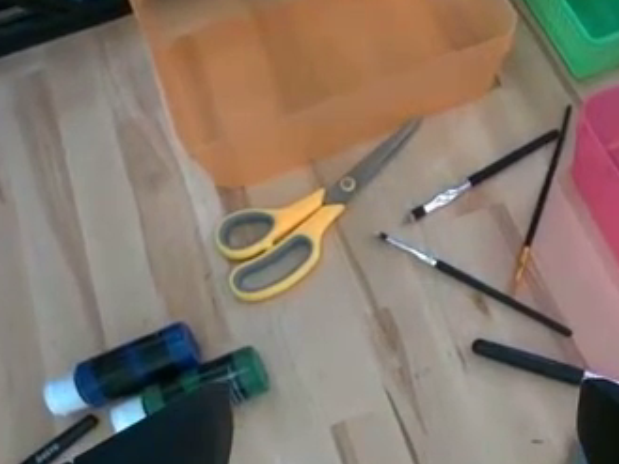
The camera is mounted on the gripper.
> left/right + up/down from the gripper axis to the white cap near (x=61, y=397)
left: 20.7 cm / down: 13.9 cm
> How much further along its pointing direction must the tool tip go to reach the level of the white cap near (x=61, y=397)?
25.8 cm
